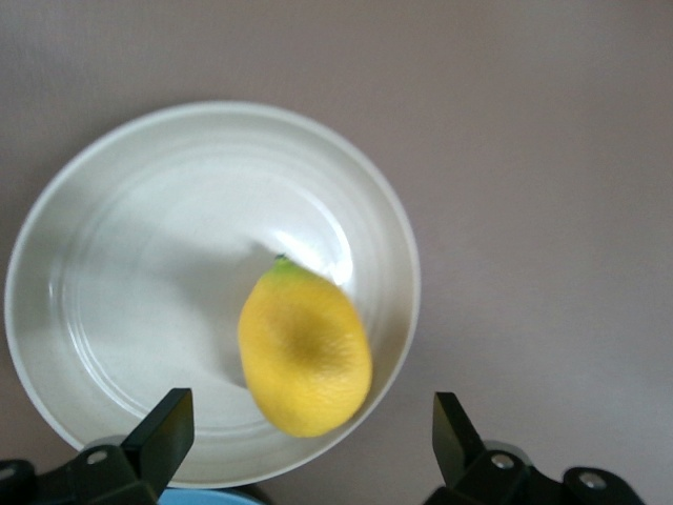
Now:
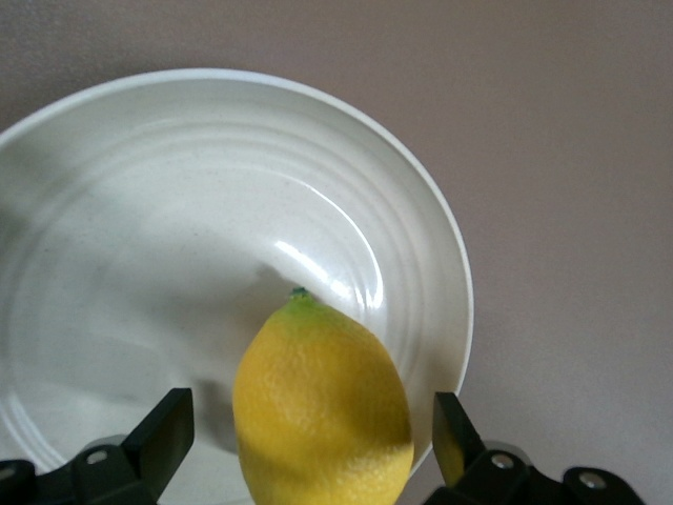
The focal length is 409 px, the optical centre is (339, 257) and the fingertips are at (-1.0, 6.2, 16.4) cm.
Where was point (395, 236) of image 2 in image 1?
[355, 215]
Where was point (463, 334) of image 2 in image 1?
[411, 287]
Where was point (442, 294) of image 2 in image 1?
[394, 258]
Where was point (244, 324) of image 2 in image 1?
[244, 285]
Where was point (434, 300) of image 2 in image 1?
[389, 263]
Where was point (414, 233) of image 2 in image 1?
[369, 212]
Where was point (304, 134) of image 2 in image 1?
[278, 143]
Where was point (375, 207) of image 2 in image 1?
[338, 194]
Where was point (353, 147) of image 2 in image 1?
[316, 151]
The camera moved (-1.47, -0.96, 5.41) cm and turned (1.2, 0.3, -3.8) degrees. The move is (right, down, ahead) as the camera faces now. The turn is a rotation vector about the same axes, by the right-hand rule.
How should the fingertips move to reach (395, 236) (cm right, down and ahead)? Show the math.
Match in image 1: (355, 215)
Lens distortion: small
Without the rotation = (355, 215) rotated by (-1.2, -0.3, 3.8) degrees = (355, 225)
Disparity in x = 355 − 395 = -40 px
Pixels from centre = 355 − 339 = 16 px
Depth = (focal length × move right − pixels from centre × move ahead) / disparity = (409 × (-1.47) − 16 × 5.41) / (-40) = (-601.23 − 86.56) / (-40) = -687.79 / (-40) = 17.2 cm
Right of the camera = (x − centre x) × depth / focal length = (395 − 339) × 17.2 / 409 = 2.4 cm
Down from the camera = (y − centre y) × depth / focal length = (236 − 257) × 17.2 / 409 = -0.9 cm
From the fingertips = (right, down, depth) − fingertips = (2.4, -0.9, 17.2) − (-1.0, 6.2, 16.4) = (3.4, -7.1, 0.8) cm
Between the fingers? no
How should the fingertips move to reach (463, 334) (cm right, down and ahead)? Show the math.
Match in image 1: (411, 287)
Lens distortion: small
Without the rotation = (411, 287) rotated by (-1.2, -0.3, 3.8) degrees = (406, 300)
Disparity in x = 406 − 463 = -57 px
Pixels from centre = 406 − 339 = 67 px
Depth = (focal length × move right − pixels from centre × move ahead) / disparity = (409 × (-1.47) − 67 × 5.41) / (-57) = (-601.23 − 362.47) / (-57) = -963.7 / (-57) = 16.9 cm
Right of the camera = (x − centre x) × depth / focal length = (463 − 339) × 16.9 / 409 = 5.1 cm
Down from the camera = (y − centre y) × depth / focal length = (334 − 257) × 16.9 / 409 = 3.2 cm
From the fingertips = (right, down, depth) − fingertips = (5.1, 3.2, 16.9) − (-1.0, 6.2, 16.4) = (6.1, -3.0, 0.5) cm
Between the fingers? no
